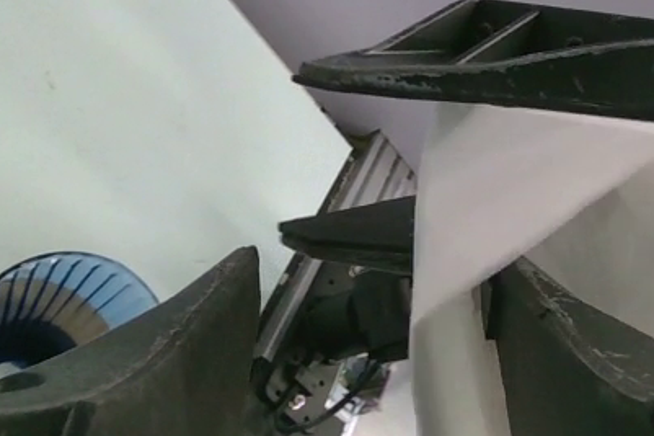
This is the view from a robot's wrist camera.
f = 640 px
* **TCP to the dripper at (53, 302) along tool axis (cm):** 6.8
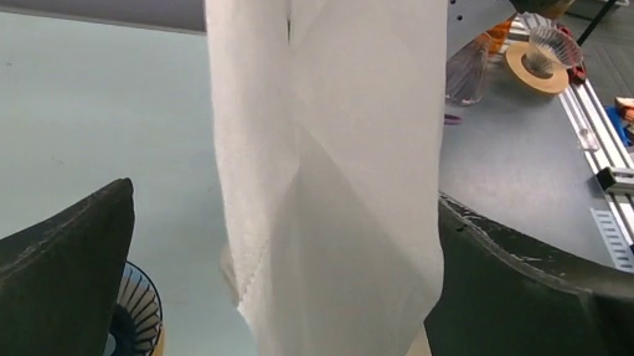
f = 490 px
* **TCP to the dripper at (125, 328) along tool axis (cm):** 4.1
